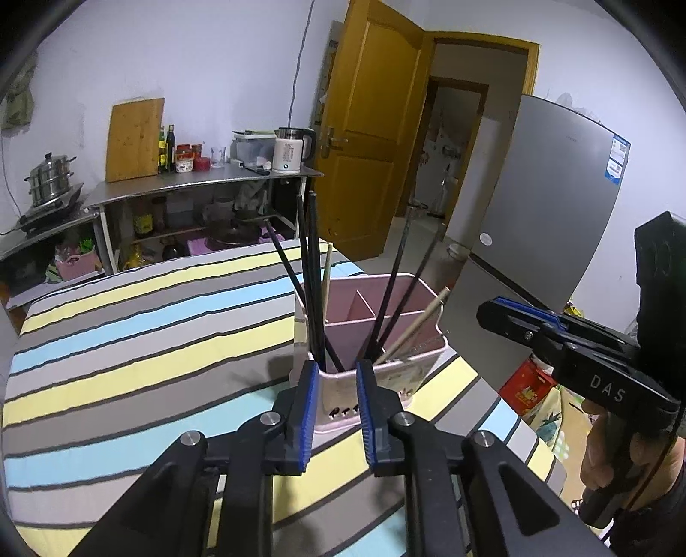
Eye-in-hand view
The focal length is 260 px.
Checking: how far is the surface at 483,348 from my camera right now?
109.8 centimetres
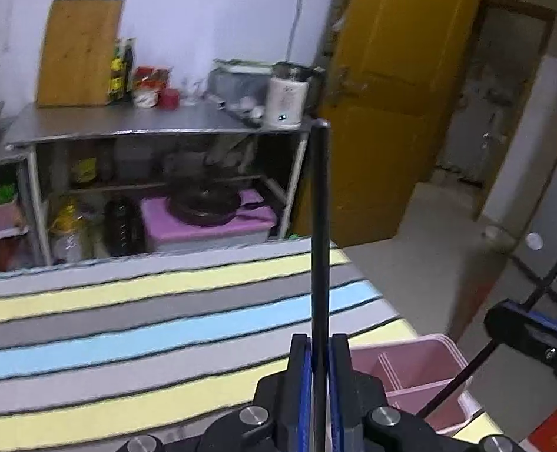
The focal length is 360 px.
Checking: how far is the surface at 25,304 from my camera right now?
43.7 centimetres
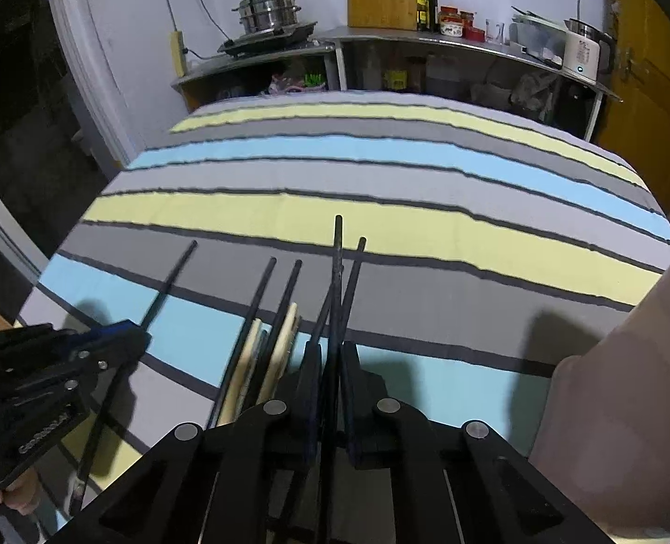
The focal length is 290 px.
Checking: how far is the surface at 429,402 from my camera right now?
11.9 centimetres
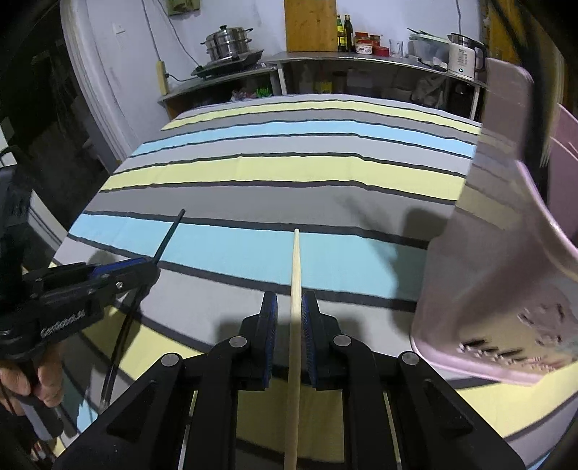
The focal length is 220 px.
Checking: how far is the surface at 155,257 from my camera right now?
18.0 centimetres
